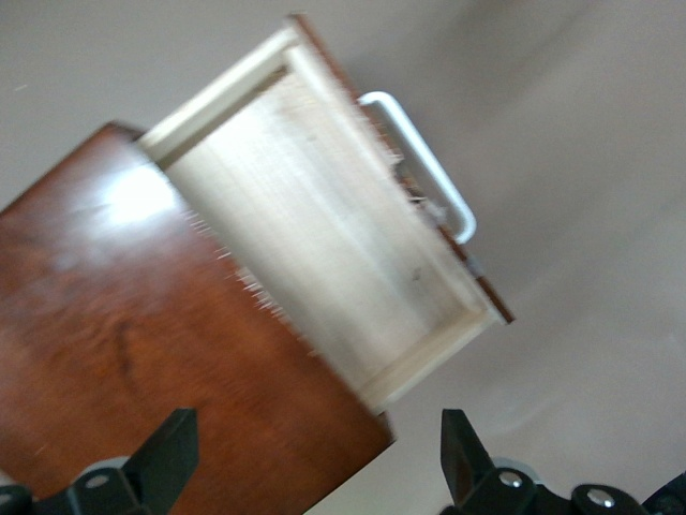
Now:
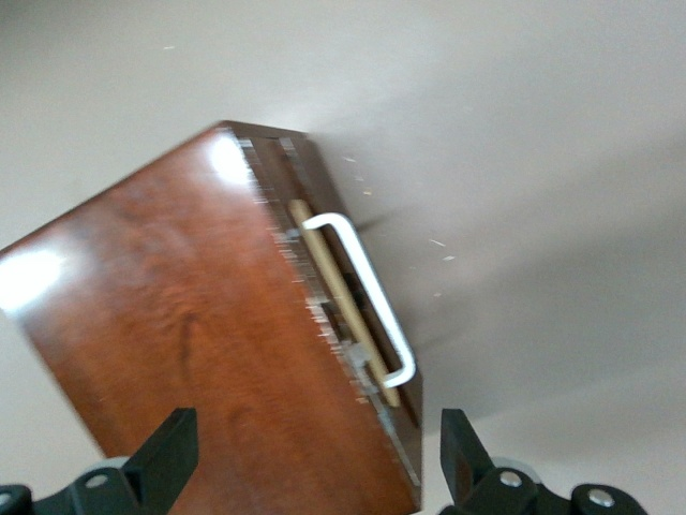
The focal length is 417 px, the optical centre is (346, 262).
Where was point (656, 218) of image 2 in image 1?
[507, 149]
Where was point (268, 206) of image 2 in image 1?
[176, 192]
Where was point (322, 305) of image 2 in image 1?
[253, 272]
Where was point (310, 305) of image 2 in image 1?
[241, 276]
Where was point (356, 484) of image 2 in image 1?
[331, 438]
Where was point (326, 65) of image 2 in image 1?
[194, 75]
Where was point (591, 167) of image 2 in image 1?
[447, 119]
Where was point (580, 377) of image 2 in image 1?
hidden
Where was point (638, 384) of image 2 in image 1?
[536, 291]
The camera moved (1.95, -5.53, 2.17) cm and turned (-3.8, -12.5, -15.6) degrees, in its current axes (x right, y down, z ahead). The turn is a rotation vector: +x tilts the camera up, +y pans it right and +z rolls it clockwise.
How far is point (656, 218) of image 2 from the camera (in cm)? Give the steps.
Match in image 1: (507, 149)
Lens distortion: small
With the camera's turn undone = (507, 149) rotated by (3.8, 12.5, 15.6) degrees = (660, 171)
Shift in y = 171 - 218 = -47 px
Pixels from centre = 171 - 262 = -91 px
Depth = (focal length × move down - pixels from centre × move ahead) / shift = (417 × (-5.53) - (-91) × 2.17) / (-47) = (-2306.01 - (-197.47)) / (-47) = -2108.54 / (-47) = 44.9 cm
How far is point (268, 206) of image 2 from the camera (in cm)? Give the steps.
Match in image 1: (176, 192)
Lens distortion: small
With the camera's turn undone = (176, 192) rotated by (3.8, 12.5, 15.6) degrees = (299, 139)
Shift in y = 139 - 206 = -67 px
Pixels from centre = 139 - 262 = -123 px
Depth = (focal length × move down - pixels from centre × move ahead) / shift = (417 × (-5.53) - (-123) × 2.17) / (-67) = (-2306.01 - (-266.91)) / (-67) = -2039.1 / (-67) = 30.4 cm
